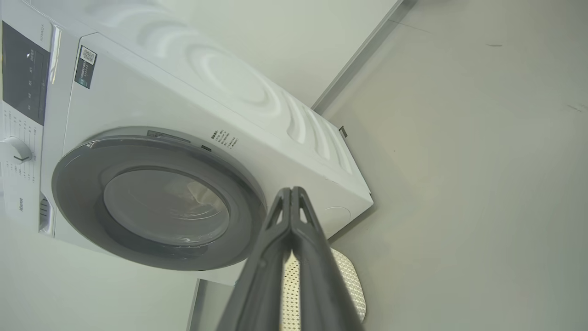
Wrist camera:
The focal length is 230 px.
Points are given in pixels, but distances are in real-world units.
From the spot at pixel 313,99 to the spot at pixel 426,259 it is 82.0 centimeters.
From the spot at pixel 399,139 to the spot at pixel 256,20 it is 69.6 centimeters.
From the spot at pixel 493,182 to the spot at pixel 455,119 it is 20.0 centimeters.
